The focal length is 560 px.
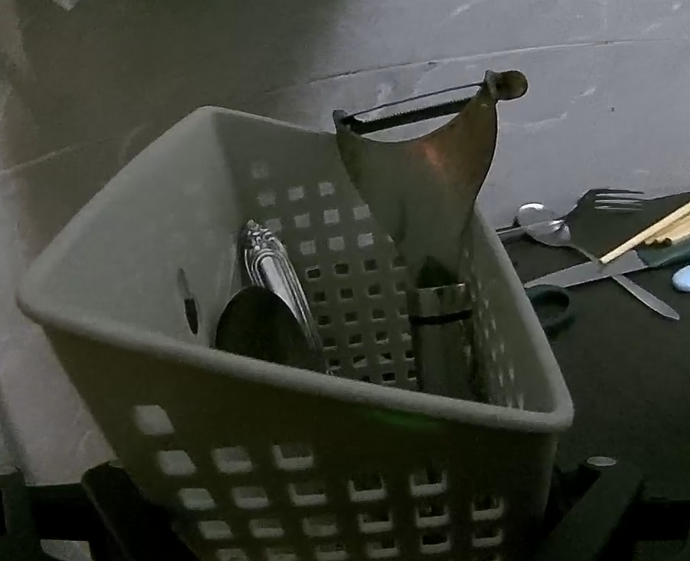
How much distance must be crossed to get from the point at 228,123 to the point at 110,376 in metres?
0.108

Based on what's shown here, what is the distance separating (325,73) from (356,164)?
22.2 cm

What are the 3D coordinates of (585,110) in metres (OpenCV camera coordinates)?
(0.183, -0.132, 0.391)

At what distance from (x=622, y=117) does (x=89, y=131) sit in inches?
15.77

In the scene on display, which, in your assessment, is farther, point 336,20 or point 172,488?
point 336,20

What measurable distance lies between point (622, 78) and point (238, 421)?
0.419 m

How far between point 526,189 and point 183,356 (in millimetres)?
386

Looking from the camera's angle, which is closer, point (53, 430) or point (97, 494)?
point (97, 494)

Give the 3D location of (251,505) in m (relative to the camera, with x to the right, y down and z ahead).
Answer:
(-0.016, 0.038, 0.090)

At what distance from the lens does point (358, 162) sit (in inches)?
6.41

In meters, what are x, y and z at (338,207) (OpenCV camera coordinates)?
(-0.002, -0.023, 0.177)

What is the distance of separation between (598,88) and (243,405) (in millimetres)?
404

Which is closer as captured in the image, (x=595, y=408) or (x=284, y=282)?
(x=284, y=282)

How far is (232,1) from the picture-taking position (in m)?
0.329

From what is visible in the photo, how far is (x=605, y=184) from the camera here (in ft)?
1.387

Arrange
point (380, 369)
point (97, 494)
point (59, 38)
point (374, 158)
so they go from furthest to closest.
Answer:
point (59, 38) > point (380, 369) > point (374, 158) > point (97, 494)

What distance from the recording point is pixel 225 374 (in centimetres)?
7.8

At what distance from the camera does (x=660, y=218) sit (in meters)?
0.396

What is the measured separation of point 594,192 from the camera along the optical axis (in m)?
0.413

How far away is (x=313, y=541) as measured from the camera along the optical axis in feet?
0.308

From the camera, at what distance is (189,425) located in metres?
0.083

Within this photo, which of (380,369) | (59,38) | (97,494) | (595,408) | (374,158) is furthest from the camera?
(59,38)

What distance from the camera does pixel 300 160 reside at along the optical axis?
0.566 ft
